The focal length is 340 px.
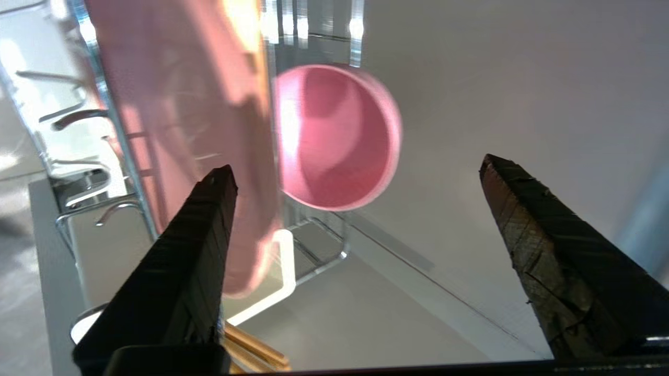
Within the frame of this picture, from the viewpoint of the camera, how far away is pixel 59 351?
319mm

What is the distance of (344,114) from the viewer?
29.3 cm

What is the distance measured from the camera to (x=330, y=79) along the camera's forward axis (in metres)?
0.28

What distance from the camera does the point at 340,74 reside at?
27.0 centimetres

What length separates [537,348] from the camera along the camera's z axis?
0.33 metres

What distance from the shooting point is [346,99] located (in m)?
0.28

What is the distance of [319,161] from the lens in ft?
1.04

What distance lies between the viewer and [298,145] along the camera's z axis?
0.32 metres

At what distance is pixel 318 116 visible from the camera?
1.008 feet
